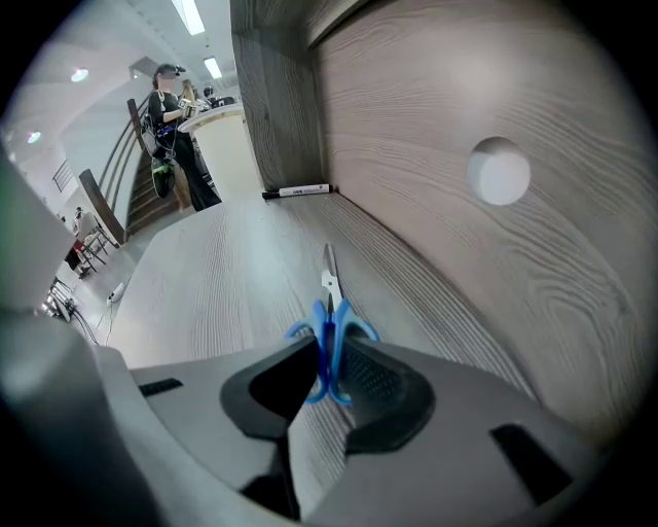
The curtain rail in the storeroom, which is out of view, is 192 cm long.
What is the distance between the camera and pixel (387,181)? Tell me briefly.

The camera sees pixel (387,181) at a depth of 0.178 metres.

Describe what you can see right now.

My gripper is at a pair of blue-handled scissors on a wood-grain shelf, with a marker lying further back and a person standing by a counter near a staircase in the background.

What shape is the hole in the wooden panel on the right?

The hole is round.

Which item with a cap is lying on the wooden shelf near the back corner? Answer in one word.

Marker

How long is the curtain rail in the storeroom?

The curtain rail in the storeroom is 192 cm long.

